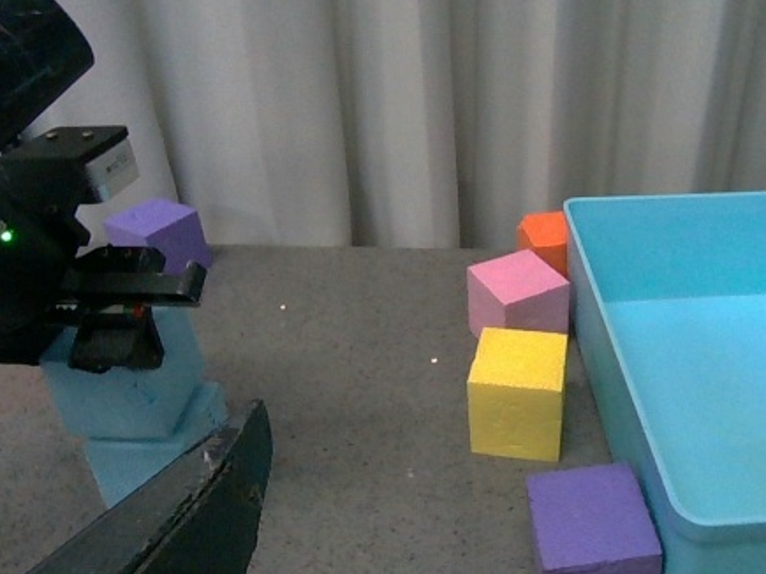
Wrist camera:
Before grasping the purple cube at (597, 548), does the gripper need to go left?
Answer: nope
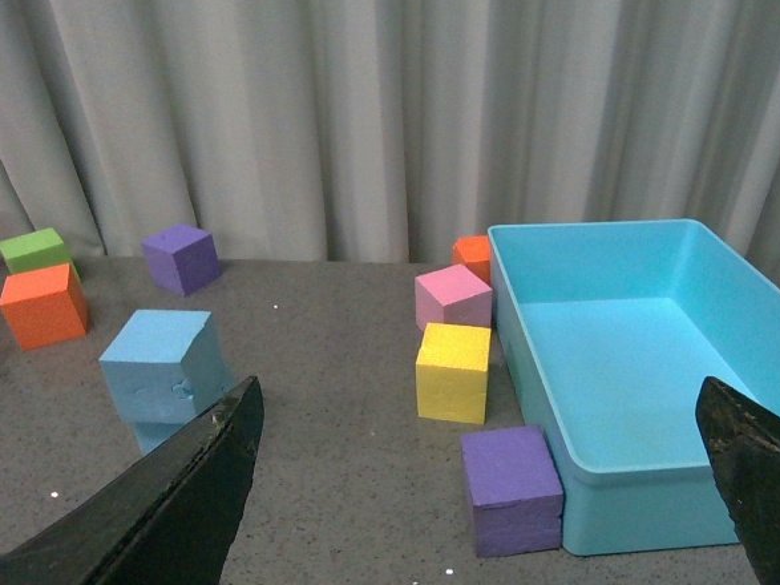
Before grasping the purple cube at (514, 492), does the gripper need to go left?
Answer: nope
